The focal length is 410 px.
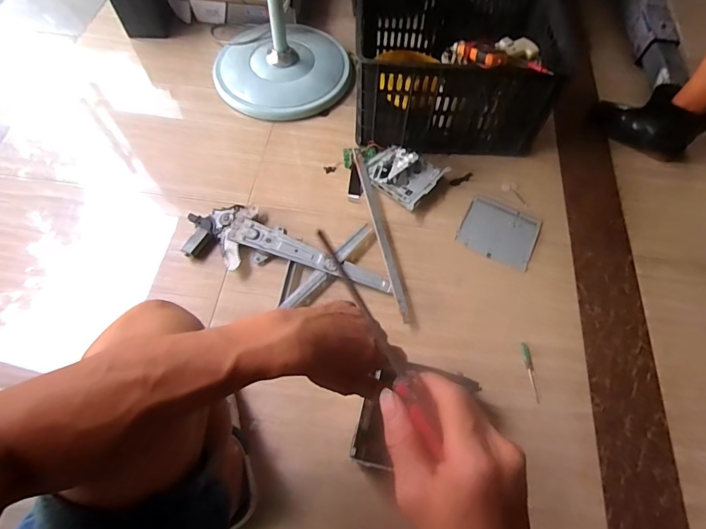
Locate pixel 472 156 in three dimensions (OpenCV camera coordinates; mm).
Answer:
(339, -307, 1126)

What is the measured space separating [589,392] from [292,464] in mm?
605

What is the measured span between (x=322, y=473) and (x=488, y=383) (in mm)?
366

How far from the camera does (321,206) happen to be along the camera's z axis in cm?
104.0

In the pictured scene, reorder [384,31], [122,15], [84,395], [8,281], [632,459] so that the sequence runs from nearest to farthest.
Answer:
1. [84,395]
2. [632,459]
3. [8,281]
4. [384,31]
5. [122,15]

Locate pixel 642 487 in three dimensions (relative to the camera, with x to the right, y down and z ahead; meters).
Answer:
(0.542, 0.415, 0.769)

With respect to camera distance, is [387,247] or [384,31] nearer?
[387,247]

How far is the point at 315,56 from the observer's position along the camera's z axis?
49.07 inches

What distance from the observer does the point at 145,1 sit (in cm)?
129.6

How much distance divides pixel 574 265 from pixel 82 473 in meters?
0.969

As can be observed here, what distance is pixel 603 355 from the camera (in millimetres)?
866

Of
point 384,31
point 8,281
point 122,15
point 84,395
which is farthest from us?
point 122,15

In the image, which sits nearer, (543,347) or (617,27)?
(543,347)

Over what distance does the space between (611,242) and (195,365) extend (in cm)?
100.4

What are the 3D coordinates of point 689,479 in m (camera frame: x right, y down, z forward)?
(0.648, 0.412, 0.784)

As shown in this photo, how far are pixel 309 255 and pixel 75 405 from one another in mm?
666

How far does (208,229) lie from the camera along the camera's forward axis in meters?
0.983

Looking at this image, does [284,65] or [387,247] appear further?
[284,65]

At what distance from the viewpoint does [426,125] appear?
3.385 ft

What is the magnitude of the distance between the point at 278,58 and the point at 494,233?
32.16 inches

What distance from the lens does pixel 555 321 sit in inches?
35.57

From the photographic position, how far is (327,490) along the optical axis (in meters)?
0.784
